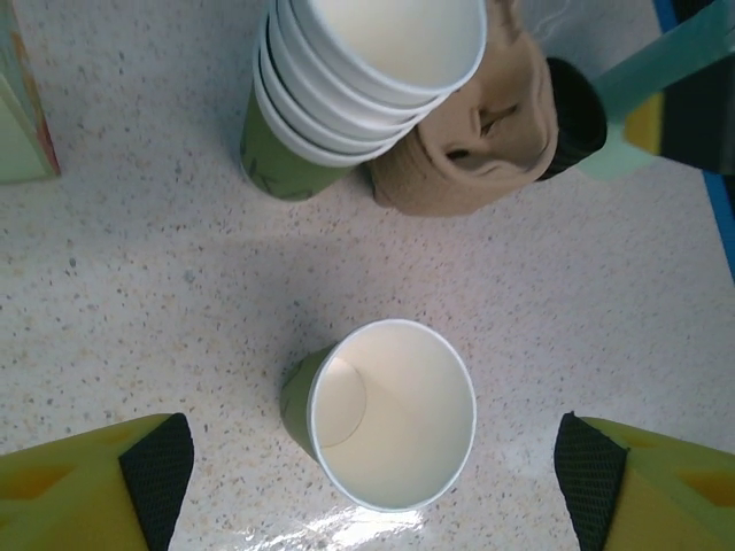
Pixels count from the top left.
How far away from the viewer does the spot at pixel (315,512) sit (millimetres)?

Close to 289mm.

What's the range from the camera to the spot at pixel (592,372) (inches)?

I'd say 16.7in.

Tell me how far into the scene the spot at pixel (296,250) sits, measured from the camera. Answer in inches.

That's 12.6in.

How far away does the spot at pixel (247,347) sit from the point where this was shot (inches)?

Somewhere near 11.5in.

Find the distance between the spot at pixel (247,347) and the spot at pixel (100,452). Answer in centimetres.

Around 22.3cm, point to point.

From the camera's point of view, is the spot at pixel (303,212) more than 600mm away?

no

